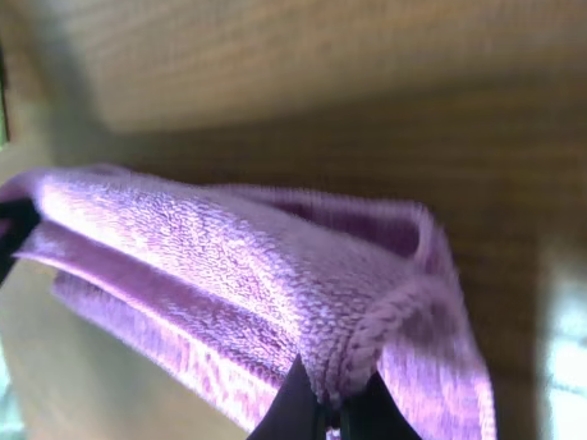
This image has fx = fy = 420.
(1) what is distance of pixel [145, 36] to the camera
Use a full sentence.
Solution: The distance between the lens and pixel [145, 36] is 20.3 centimetres.
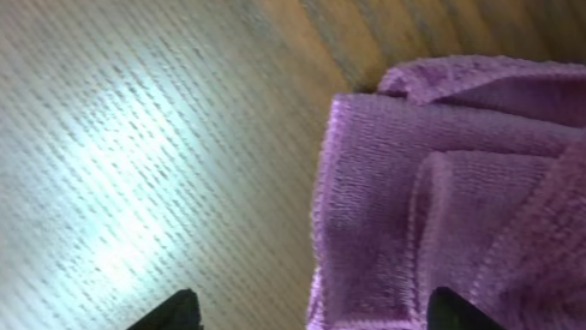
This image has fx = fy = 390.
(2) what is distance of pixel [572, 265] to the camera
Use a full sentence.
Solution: The distance between the lens and pixel [572, 265] is 10.5 centimetres.
